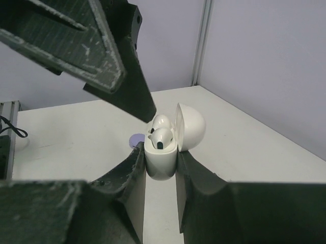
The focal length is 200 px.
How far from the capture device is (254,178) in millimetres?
447

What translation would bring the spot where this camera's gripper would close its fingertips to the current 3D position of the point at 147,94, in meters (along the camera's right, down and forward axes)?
(-0.013, -0.043, 0.021)

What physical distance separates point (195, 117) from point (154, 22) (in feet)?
2.371

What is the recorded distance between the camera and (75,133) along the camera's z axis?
0.528m

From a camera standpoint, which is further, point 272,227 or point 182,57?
point 182,57

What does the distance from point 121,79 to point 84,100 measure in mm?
729

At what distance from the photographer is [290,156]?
52.8cm

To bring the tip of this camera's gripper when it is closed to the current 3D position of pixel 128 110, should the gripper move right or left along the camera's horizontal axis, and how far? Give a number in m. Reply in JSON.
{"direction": "left", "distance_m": 0.029}

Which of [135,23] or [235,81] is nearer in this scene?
[135,23]

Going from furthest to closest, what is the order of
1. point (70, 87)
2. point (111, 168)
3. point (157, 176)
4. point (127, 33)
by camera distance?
point (70, 87) → point (111, 168) → point (127, 33) → point (157, 176)

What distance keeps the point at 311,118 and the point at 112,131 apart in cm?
56.6

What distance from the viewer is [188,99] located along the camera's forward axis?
77.3 centimetres

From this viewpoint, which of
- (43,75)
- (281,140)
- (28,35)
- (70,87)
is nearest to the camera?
(28,35)

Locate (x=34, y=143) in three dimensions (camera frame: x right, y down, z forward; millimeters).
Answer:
(-316, 51, 479)

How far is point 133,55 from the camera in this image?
0.580 feet

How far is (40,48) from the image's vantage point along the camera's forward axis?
0.306ft

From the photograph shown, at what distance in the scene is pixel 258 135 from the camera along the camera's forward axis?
59.9 cm

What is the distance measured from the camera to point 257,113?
2.333ft

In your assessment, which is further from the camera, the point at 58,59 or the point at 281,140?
the point at 281,140

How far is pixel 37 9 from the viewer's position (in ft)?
0.311

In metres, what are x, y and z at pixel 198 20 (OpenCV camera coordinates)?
(0.146, -0.429, 0.821)

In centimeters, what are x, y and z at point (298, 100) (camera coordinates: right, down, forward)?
(39.8, -7.0, 58.2)

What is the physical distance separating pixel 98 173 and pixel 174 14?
650 millimetres

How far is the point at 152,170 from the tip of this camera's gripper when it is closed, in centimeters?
3.2

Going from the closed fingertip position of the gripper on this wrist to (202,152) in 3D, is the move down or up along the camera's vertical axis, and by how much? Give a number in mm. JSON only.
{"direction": "down", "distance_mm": 58}

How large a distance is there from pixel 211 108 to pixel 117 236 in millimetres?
702

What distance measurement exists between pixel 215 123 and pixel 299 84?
0.262 m
